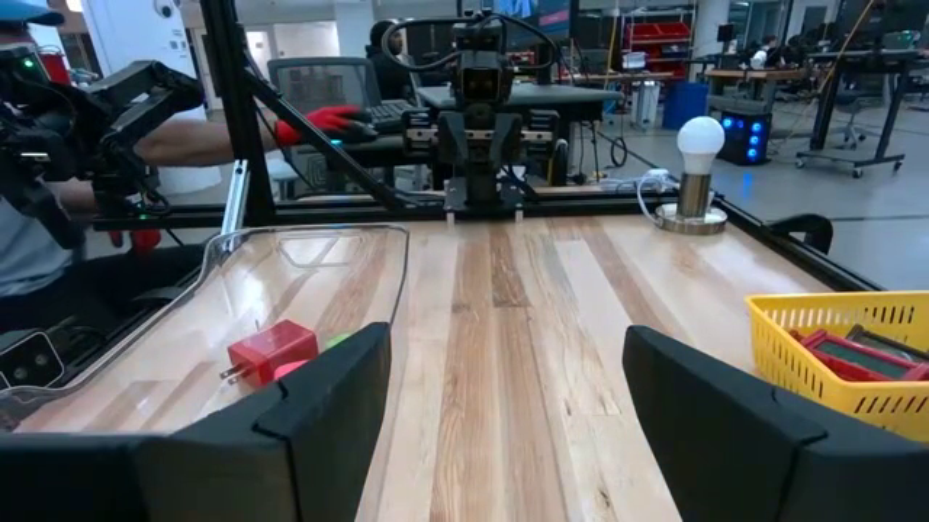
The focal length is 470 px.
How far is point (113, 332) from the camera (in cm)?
46.8
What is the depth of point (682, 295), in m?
0.503
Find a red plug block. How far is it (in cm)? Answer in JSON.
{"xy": [282, 345], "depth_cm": 38.2}
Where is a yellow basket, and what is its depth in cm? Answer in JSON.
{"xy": [889, 405], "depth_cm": 28.1}
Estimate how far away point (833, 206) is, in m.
3.378
